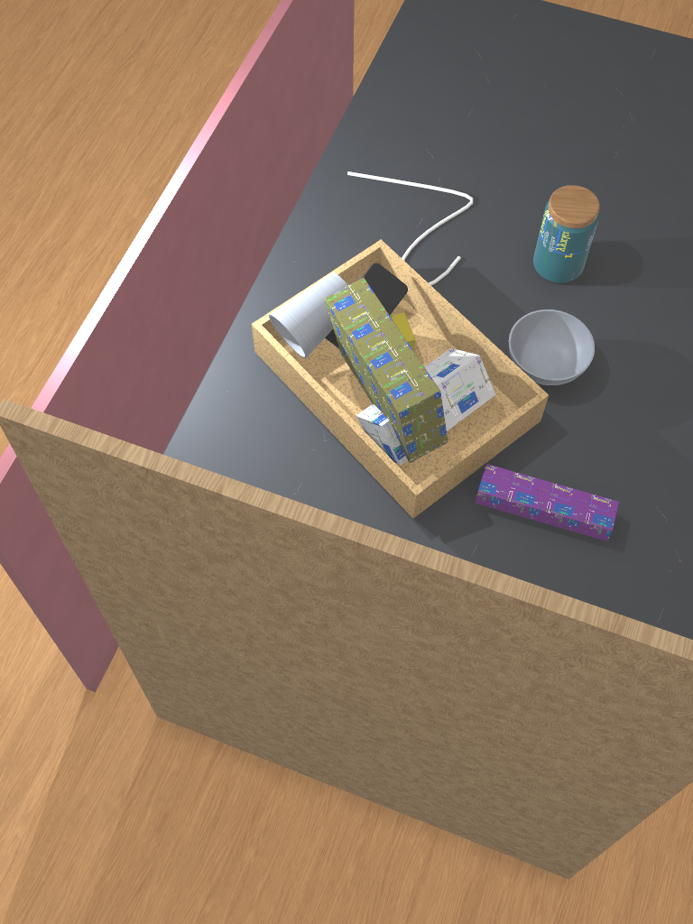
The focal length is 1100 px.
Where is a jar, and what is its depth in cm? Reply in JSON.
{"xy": [566, 234], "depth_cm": 169.6}
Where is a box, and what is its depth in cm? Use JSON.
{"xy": [388, 369], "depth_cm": 147.8}
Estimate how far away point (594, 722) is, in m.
1.255
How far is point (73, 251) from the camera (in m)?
2.703
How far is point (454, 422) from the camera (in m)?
1.618
